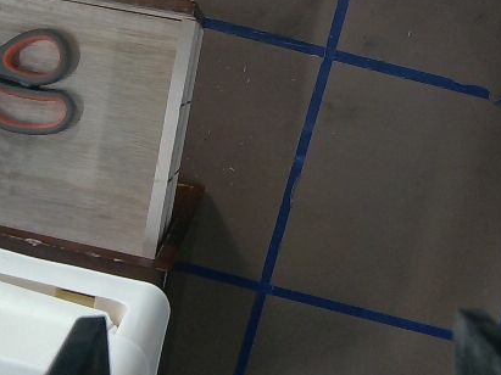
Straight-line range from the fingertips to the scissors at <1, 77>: 328 millimetres.
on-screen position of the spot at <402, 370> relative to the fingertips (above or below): Below.
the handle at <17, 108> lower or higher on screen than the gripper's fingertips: Higher.
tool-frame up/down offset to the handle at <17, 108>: 41 millimetres up.
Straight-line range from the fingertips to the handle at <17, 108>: 321 millimetres.
